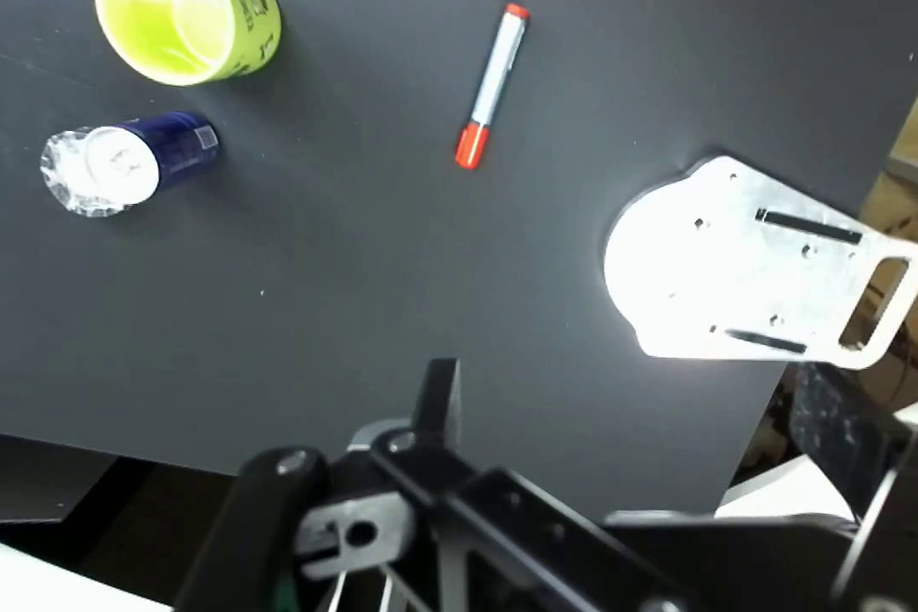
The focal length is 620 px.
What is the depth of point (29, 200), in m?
0.543
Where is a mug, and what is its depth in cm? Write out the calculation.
Pixel: (257, 35)
Edge pixels: (109, 43), (279, 43)
Apparent size = 279 − 109 = 170 px
Physical size ≈ 11.4 cm
Distance = focal length × physical size ÷ apparent size = 620 × 11.4 ÷ 170 = 41.6 cm
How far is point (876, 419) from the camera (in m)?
0.127
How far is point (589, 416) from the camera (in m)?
0.638
